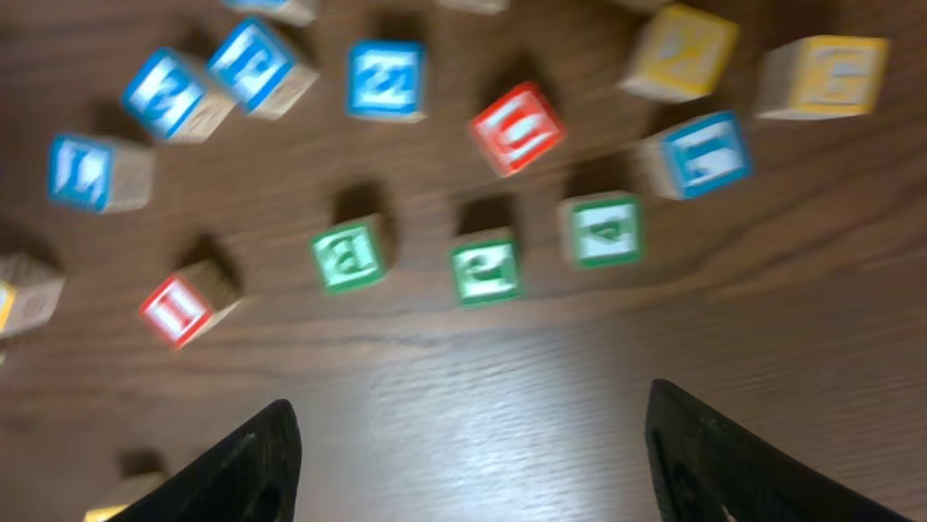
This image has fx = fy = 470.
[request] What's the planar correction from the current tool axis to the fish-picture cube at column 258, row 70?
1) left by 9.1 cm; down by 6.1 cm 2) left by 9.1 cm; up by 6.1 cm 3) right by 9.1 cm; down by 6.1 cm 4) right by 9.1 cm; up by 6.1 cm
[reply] 2
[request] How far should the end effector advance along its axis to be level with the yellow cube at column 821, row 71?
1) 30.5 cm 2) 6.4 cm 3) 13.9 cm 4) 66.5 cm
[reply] 3
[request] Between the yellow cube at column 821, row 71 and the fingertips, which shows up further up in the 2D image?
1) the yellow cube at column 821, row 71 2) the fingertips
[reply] 1
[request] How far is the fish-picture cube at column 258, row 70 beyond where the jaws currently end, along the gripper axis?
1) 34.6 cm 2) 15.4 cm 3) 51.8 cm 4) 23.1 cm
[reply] 2
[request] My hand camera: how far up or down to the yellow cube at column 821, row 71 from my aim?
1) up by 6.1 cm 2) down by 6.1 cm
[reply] 1
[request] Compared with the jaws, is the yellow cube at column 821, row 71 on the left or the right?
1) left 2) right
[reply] 2
